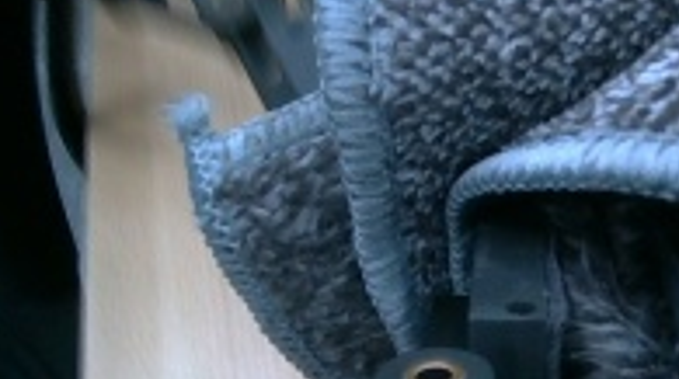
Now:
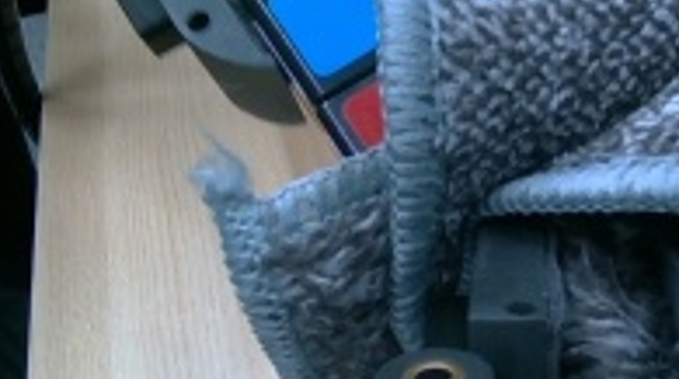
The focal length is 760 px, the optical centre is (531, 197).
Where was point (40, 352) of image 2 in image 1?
out of view
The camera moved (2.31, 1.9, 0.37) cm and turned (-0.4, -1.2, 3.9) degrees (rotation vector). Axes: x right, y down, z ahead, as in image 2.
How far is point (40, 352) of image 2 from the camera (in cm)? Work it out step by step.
In image 1: out of view, so can't triangulate
Depth by eye ≈ 20.8 cm
